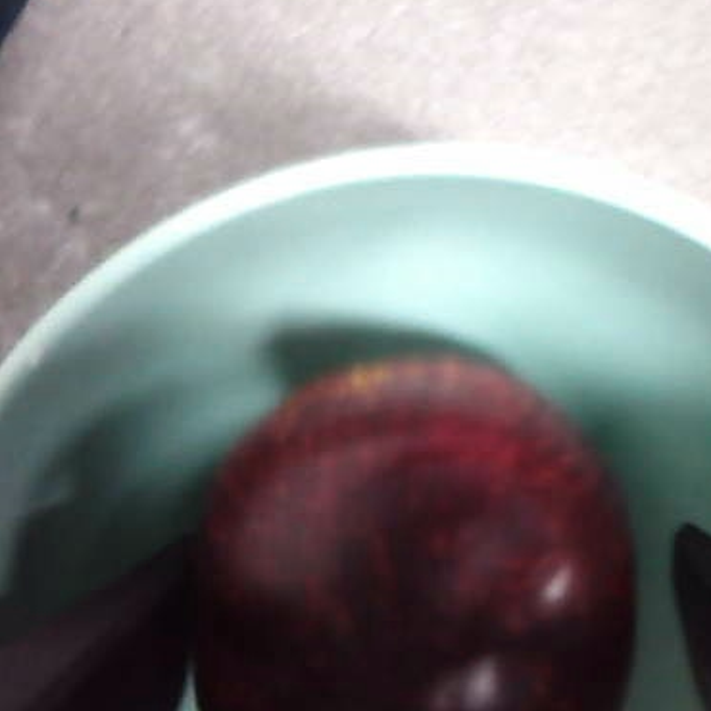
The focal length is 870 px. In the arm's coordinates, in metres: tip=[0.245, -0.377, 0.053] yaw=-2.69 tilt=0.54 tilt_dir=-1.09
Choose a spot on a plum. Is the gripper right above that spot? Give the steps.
Plum: pixel (414, 581)
Where the gripper would land: (450, 554)
Offset right in the image ≈ -0.003 m
Offset up in the image ≈ -0.001 m
Image right, in the arm's axes = (cos(yaw), sin(yaw)) = (cos(-2.69), sin(-2.69)) = (-0.900, -0.436)
Image up, in the arm's axes = (-sin(yaw), cos(yaw)) = (0.436, -0.900)
Move = offset right · image right + offset up · image up = -0.003 · (-0.900, -0.436) + (-0.001) · (0.436, -0.900) = (0.002, 0.002) m
New position = tip + move = (0.245, -0.377) + (0.002, 0.002) = (0.247, -0.375) m
Distance to move = √(0.002² + 0.002²) = 0.003 m
Lined up (within 0.02 m)? 0.003 < 0.02, so yes
